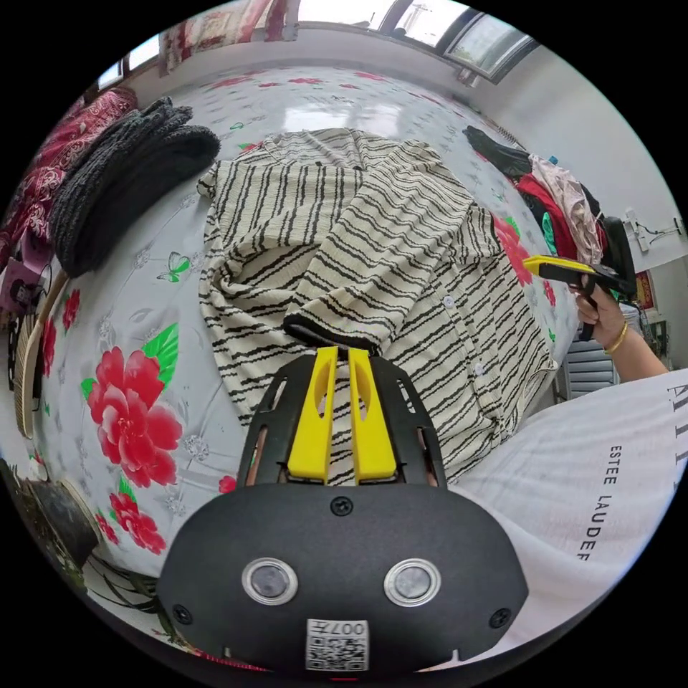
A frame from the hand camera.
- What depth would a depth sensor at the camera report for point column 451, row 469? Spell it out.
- twenty-two centimetres
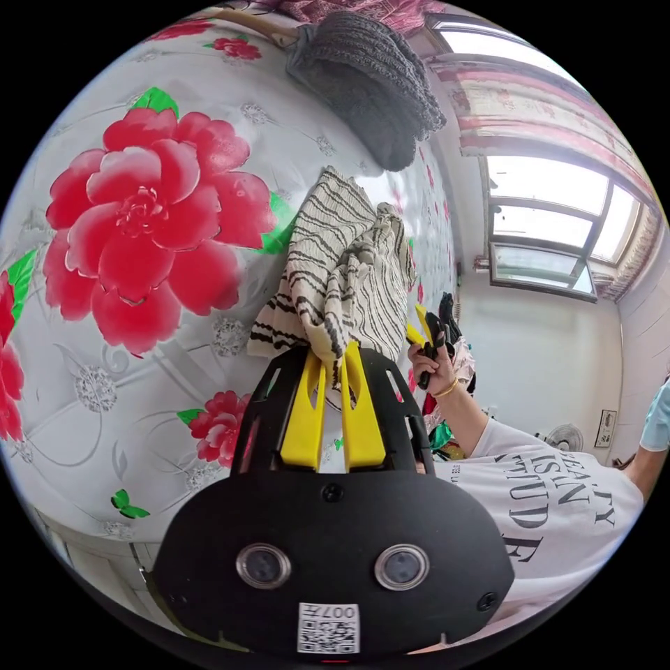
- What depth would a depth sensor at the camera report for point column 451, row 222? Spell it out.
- one hundred twenty-six centimetres
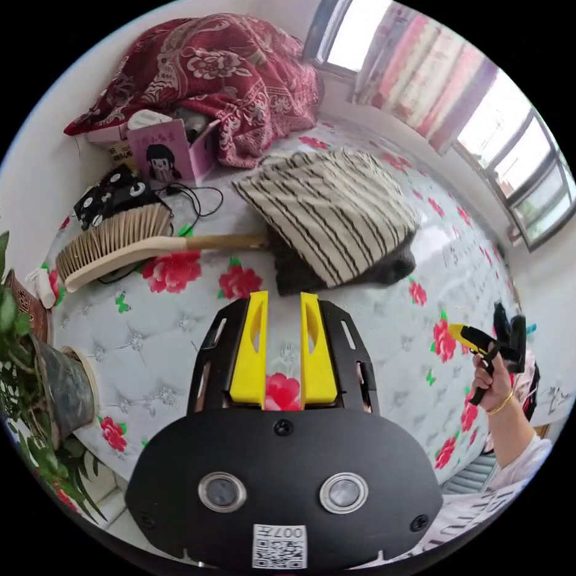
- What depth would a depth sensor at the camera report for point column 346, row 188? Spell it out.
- twenty-two centimetres
